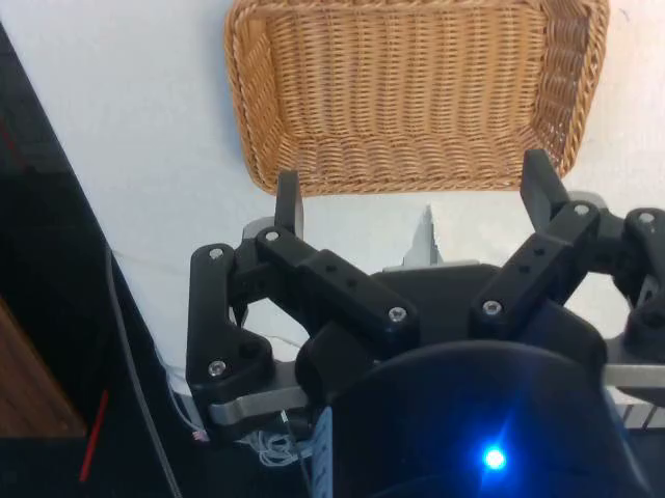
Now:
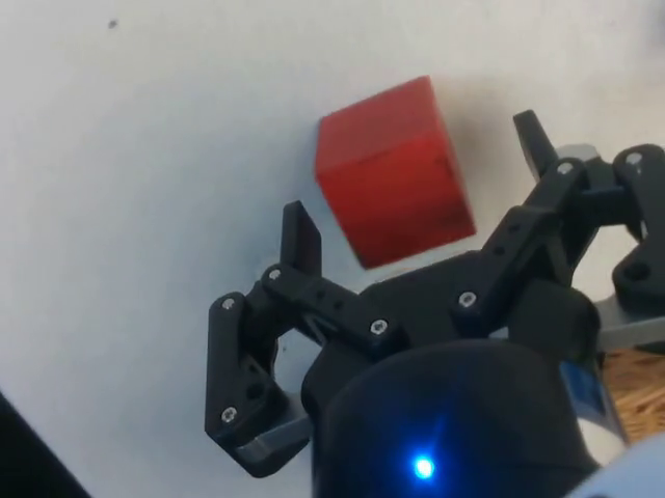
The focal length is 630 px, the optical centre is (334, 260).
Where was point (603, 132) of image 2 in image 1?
out of view
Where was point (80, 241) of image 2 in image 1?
out of view
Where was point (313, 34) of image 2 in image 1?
out of view
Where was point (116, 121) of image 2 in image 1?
out of view
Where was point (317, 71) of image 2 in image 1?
out of view
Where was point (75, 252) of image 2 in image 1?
out of view
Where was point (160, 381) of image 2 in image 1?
out of view
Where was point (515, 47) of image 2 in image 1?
out of view
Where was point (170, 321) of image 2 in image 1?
out of view
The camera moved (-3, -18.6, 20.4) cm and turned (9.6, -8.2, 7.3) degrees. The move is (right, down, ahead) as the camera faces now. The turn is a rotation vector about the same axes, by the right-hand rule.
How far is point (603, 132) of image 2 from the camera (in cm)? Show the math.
Match in image 1: out of view, so can't triangulate
Estimated depth: about 26.8 cm
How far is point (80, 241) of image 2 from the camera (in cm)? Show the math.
Match in image 1: out of view, so can't triangulate
Estimated depth: about 31.6 cm
